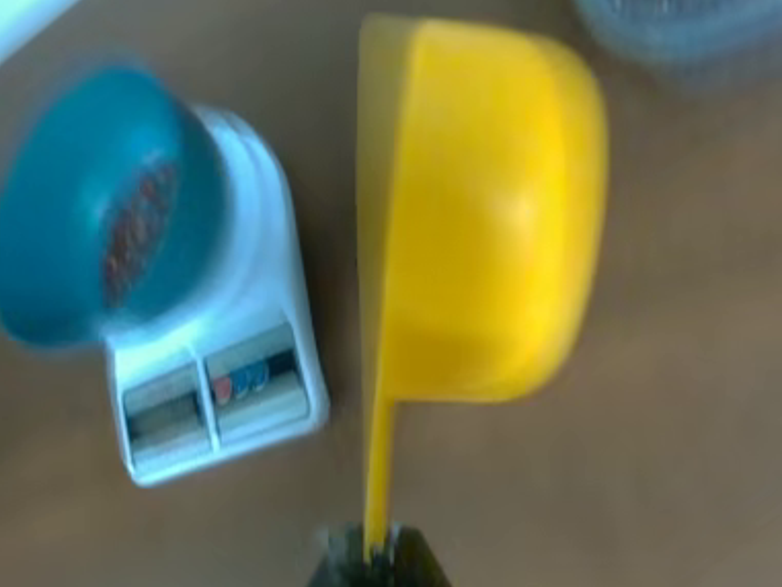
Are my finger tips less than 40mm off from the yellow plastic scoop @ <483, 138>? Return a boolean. false
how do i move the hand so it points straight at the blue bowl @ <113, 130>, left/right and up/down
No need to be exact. 181mm to the left and 1mm up.
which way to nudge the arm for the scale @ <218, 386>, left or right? Left, judging by the image.
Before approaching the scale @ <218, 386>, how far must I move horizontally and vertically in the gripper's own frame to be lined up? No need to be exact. Go 103mm to the left and 133mm down.
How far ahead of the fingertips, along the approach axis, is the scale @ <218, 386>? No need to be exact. 271mm in the pointing direction.
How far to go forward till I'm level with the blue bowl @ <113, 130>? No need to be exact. That'd be 369mm.
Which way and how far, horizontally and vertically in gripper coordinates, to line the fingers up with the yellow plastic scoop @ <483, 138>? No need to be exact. It's 14mm to the right and 54mm up.
